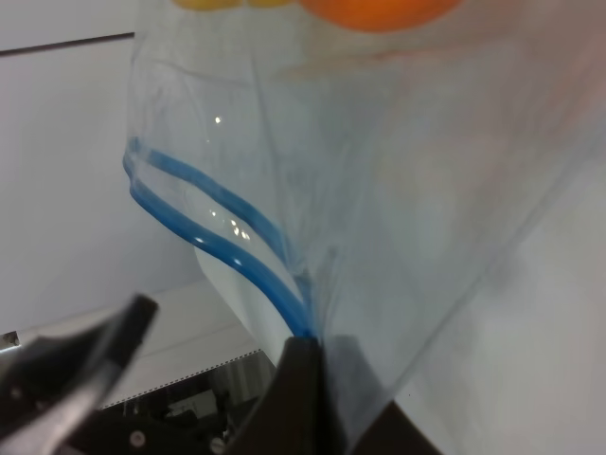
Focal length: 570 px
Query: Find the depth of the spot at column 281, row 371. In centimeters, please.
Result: 10 centimeters
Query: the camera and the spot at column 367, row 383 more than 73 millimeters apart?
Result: yes
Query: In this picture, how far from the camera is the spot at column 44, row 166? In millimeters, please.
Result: 694 millimeters
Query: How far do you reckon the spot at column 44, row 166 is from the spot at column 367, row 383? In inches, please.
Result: 27 inches
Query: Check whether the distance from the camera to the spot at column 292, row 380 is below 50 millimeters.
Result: no
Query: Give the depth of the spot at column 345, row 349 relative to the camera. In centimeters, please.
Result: 11 centimeters
